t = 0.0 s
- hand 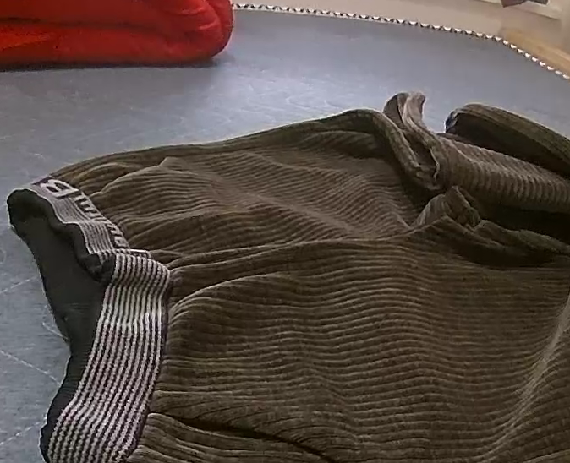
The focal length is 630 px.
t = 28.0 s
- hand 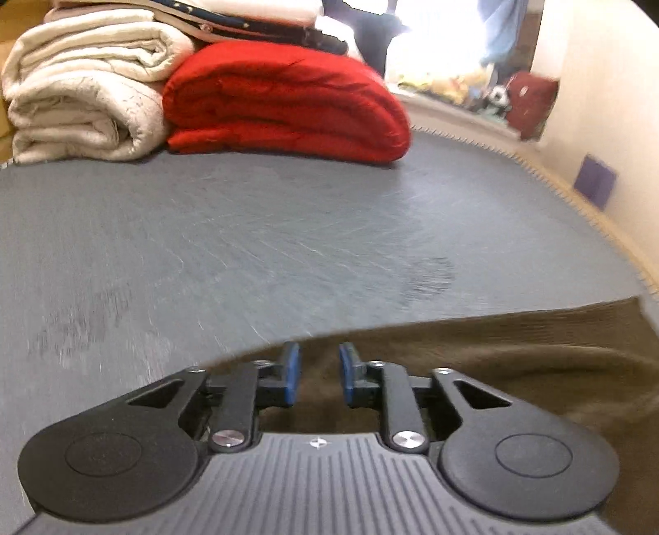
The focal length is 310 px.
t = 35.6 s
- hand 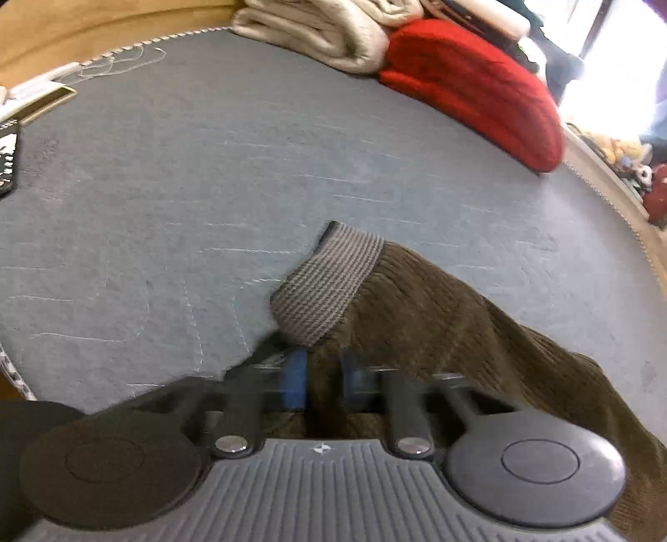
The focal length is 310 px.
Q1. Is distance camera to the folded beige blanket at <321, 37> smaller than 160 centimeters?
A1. yes

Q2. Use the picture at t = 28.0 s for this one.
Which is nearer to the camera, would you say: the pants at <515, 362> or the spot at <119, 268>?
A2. the pants at <515, 362>

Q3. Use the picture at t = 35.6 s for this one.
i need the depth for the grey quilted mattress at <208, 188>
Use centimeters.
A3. about 32.2 centimeters

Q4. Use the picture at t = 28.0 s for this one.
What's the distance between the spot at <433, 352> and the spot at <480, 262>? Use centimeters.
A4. about 23.8 centimeters

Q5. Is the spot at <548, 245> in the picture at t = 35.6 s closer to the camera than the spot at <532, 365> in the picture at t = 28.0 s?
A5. no

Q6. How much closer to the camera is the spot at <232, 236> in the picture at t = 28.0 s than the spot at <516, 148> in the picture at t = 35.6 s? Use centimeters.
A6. 26.8 centimeters

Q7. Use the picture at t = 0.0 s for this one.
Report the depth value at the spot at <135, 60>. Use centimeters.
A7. about 90.4 centimeters

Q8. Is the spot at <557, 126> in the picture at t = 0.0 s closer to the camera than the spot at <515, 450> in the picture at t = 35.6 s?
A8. no

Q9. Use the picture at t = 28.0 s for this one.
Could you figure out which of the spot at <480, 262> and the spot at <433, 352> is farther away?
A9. the spot at <480, 262>

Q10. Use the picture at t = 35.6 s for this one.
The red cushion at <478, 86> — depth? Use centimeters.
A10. about 62.0 centimeters

